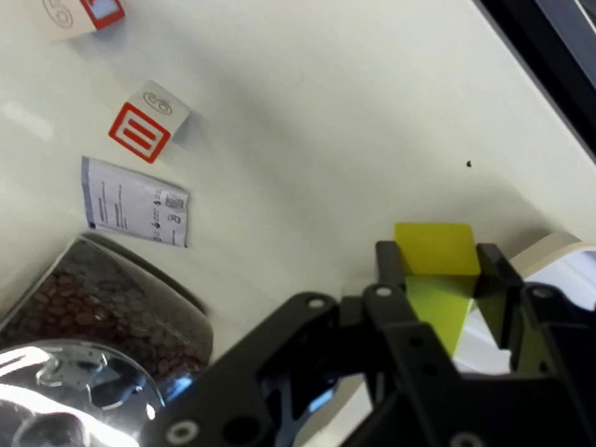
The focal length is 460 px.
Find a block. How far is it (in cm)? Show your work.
Position in the image: (151, 117)
Edge pixels: (127, 148), (169, 92)
Size in pixels = √((169 − 127)² + (148 − 92)²) = 70 px
Real size ≈ 4.2 cm
Depth = focal length × real size / size in pixels = 460 × 4.2 / 70 = 27.6 cm
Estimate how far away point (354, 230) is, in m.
0.326
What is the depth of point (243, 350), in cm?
10.1
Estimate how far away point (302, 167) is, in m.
0.298
